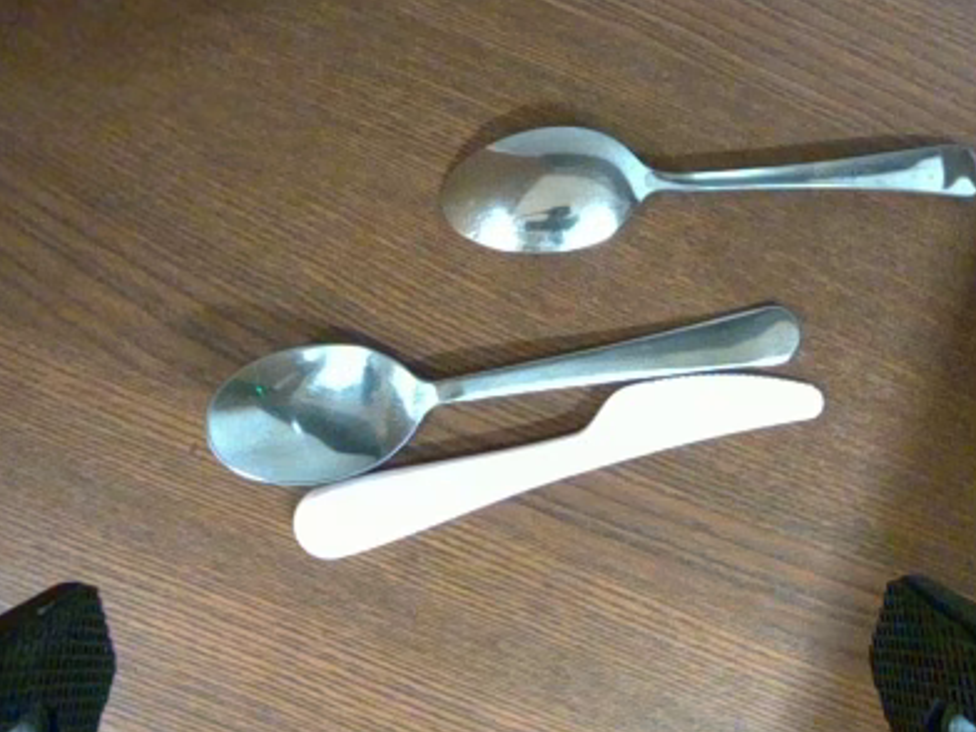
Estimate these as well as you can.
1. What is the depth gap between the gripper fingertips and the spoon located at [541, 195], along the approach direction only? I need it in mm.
188 mm in the pointing direction.
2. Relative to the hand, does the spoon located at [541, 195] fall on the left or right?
That's right.
